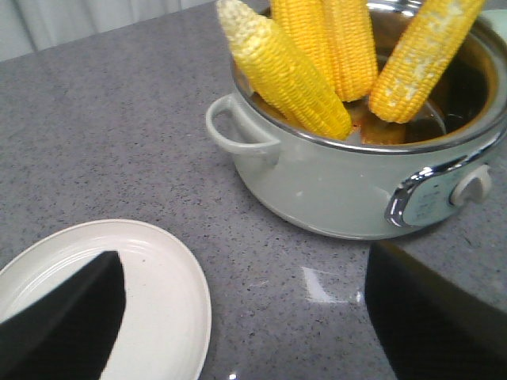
need to line up on the white plate at (162, 340), how much each way
No need to be exact. -> left 64 millimetres, then down 168 millimetres
How long is a straight line from the fingertips to the corn at (436, 33)? No need to be exact. -> approx. 314 millimetres
Should the hand be moved left or right to match up with the pot? -> right
Give the along-axis distance from the fingertip plane to the pot. No need to be exact. -> approx. 171 millimetres
Checking: how far is the white plate at (162, 340) from my camera right now? No need to be exact. -> approx. 314 millimetres
